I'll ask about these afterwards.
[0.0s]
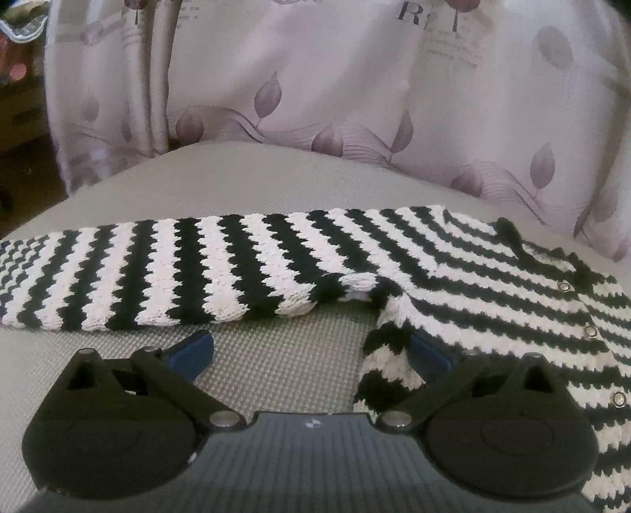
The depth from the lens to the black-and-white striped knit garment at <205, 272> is 194 mm.
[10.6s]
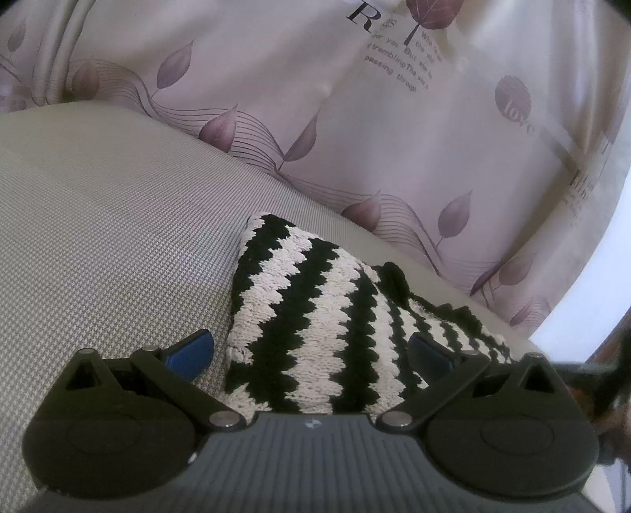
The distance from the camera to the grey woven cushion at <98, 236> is 159 mm.
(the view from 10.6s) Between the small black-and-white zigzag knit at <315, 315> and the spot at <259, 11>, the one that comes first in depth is the small black-and-white zigzag knit at <315, 315>.
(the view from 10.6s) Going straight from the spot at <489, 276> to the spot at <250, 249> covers 475 mm.
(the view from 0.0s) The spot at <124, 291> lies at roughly 164 mm from the camera.
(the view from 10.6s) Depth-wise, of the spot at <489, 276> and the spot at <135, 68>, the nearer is the spot at <135, 68>.
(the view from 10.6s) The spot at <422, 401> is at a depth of 65 mm.
